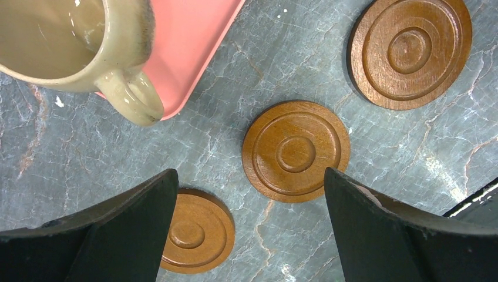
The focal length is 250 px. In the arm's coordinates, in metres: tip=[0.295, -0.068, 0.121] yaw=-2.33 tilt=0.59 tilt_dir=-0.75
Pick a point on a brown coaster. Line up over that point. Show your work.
Brown coaster: pixel (296, 141)
Going straight down, the gripper lands at: (251, 131)
Error right in the picture: about 0.045 m
Error up in the picture: about -0.012 m
Picture right, in the arm's axes = (cos(yaw), sin(yaw)) = (cos(-2.33), sin(-2.33)) = (-0.688, -0.725)
Picture up, in the arm's axes = (-sin(yaw), cos(yaw)) = (0.725, -0.688)
Move = error right * picture right + error up * picture up = 0.045 * (-0.688, -0.725) + (-0.012) * (0.725, -0.688) = (-0.040, -0.024) m
New position = tip + move = (0.295, -0.068) + (-0.040, -0.024) = (0.255, -0.092) m
Length of the move = sqrt((-0.040)^2 + (-0.024)^2) = 0.047 m
Lined up before moving (within 0.02 m)? 0.047 >= 0.02, so no
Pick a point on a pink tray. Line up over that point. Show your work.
Pink tray: pixel (194, 22)
Going straight down, the gripper lands at: (251, 131)
Error right in the picture: about -0.048 m
Error up in the picture: about 0.097 m
Picture right, in the arm's axes = (cos(yaw), sin(yaw)) = (cos(-2.33), sin(-2.33)) = (-0.688, -0.725)
Picture up, in the arm's axes = (-sin(yaw), cos(yaw)) = (0.725, -0.688)
Move = error right * picture right + error up * picture up = -0.048 * (-0.688, -0.725) + 0.097 * (0.725, -0.688) = (0.103, -0.032) m
New position = tip + move = (0.295, -0.068) + (0.103, -0.032) = (0.398, -0.100) m
Length of the move = sqrt(0.103^2 + (-0.032)^2) = 0.108 m
Lined up before moving (within 0.02 m)? 0.108 >= 0.02, so no
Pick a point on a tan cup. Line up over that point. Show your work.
Tan cup: pixel (77, 42)
Going straight down, the gripper lands at: (251, 131)
Error right in the picture: about -0.150 m
Error up in the picture: about 0.081 m
Picture right, in the arm's axes = (cos(yaw), sin(yaw)) = (cos(-2.33), sin(-2.33)) = (-0.688, -0.725)
Picture up, in the arm's axes = (-sin(yaw), cos(yaw)) = (0.725, -0.688)
Move = error right * picture right + error up * picture up = -0.150 * (-0.688, -0.725) + 0.081 * (0.725, -0.688) = (0.162, 0.053) m
New position = tip + move = (0.295, -0.068) + (0.162, 0.053) = (0.457, -0.015) m
Length of the move = sqrt(0.162^2 + 0.053^2) = 0.170 m
Lined up before moving (within 0.02 m)? 0.170 >= 0.02, so no
